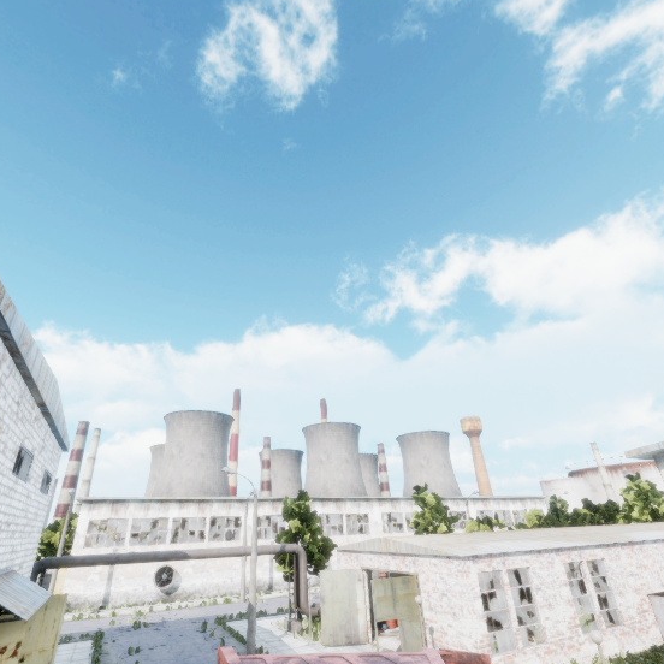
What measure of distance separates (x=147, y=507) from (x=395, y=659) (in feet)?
129

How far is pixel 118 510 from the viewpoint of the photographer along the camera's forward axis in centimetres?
3993

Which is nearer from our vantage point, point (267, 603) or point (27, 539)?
point (27, 539)

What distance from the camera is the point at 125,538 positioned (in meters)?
39.4

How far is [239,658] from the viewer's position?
10.9m

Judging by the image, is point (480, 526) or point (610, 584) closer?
point (610, 584)

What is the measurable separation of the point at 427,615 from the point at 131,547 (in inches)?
1316

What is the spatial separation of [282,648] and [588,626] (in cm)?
1715

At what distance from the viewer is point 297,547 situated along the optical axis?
93.8 feet

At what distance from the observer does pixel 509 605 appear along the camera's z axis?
1853 centimetres

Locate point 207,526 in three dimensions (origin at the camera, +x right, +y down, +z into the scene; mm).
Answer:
(-14401, 22327, 43281)

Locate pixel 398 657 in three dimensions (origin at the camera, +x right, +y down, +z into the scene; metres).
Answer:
(1.80, 9.00, 10.64)

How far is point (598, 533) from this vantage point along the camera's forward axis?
27606 mm

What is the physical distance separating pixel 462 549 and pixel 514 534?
8.36 m

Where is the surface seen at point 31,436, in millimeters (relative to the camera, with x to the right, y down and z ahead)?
(-11606, 4037, 14294)

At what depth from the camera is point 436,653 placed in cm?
1087

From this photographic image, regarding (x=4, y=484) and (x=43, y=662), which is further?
(x=43, y=662)

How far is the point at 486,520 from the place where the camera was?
136ft

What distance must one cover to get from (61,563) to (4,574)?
36.0 ft

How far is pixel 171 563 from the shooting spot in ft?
132

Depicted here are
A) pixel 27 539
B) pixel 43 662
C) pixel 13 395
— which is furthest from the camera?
pixel 27 539

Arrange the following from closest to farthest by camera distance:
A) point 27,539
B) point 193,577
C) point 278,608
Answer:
point 27,539
point 278,608
point 193,577

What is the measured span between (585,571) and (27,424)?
1103 inches
